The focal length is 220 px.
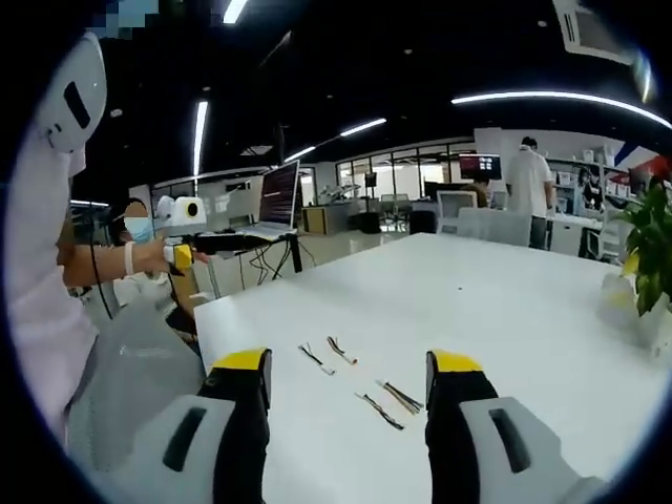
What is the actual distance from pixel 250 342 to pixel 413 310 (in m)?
0.352

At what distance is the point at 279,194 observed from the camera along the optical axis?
77.6 cm

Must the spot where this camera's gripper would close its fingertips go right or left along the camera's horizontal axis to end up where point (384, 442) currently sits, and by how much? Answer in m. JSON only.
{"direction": "right", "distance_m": 0.035}

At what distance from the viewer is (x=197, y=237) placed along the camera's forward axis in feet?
1.010

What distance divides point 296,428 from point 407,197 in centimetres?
553.8

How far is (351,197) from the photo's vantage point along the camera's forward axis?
5267mm

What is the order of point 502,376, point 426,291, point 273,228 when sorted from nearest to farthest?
1. point 502,376
2. point 426,291
3. point 273,228

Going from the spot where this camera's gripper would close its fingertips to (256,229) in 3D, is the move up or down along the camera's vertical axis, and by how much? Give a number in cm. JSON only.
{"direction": "up", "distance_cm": 16.8}

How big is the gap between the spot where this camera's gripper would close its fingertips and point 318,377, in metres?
0.225

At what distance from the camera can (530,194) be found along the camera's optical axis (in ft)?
5.335

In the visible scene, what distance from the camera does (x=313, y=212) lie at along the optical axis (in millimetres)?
5229

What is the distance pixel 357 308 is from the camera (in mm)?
507

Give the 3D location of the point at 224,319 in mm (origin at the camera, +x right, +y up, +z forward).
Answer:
(-298, -158, 481)

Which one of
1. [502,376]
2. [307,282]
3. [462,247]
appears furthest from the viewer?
[462,247]

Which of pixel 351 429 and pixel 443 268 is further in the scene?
pixel 443 268

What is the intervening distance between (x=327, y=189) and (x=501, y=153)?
170.76 inches

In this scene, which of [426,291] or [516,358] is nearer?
[516,358]

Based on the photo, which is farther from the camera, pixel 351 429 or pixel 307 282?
pixel 307 282

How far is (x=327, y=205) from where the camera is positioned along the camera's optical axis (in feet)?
16.913

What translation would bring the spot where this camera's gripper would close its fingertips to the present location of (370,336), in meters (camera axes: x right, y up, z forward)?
(0.038, -0.095, 0.267)

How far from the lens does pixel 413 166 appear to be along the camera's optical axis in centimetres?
504.9

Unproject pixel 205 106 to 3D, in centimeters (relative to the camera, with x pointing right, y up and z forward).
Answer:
(-192.9, 208.8, 211.1)

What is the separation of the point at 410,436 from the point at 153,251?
0.461m

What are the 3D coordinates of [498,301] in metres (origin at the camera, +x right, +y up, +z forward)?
(0.369, -0.109, 0.431)

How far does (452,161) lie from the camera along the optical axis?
470.5cm

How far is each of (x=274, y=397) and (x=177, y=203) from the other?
1.093 ft

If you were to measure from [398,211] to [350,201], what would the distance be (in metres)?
1.195
